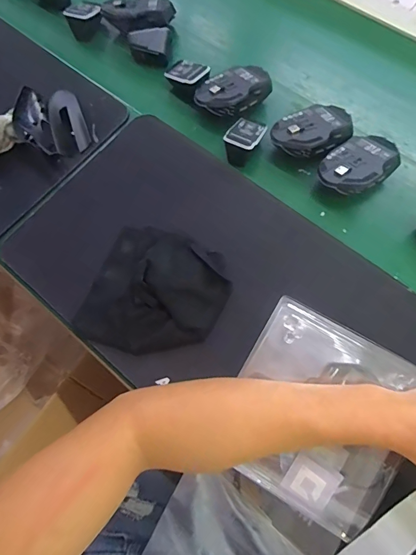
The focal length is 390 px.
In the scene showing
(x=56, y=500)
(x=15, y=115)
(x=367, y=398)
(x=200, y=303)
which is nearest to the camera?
(x=56, y=500)

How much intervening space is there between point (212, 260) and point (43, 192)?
0.864 ft

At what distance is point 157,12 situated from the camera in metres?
0.614

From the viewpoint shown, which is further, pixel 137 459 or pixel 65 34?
pixel 65 34

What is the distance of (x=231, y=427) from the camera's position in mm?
332

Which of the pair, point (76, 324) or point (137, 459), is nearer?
point (137, 459)

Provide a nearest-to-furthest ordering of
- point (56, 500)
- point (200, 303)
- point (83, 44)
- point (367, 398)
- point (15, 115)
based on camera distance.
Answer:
point (56, 500)
point (367, 398)
point (200, 303)
point (15, 115)
point (83, 44)

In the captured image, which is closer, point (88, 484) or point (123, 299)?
point (88, 484)

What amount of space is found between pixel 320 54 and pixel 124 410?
0.602 meters

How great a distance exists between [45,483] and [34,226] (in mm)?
351

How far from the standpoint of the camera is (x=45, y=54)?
638mm

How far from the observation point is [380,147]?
1.689 ft

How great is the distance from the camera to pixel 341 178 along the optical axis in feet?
1.625

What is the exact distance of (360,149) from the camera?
1.689ft

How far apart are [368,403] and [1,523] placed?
28.1 cm

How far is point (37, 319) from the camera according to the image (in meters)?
0.877

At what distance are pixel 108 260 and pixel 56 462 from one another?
26.6 centimetres

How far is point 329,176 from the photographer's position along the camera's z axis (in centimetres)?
50.1

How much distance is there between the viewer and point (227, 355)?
0.451m

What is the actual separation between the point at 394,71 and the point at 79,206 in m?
0.515

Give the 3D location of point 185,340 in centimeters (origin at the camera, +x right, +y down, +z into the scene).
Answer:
(-2.6, 7.5, 46.0)

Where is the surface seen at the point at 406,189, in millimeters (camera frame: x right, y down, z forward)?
(273, -121, 535)

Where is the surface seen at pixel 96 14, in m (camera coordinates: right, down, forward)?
(-0.183, -0.433, 0.641)
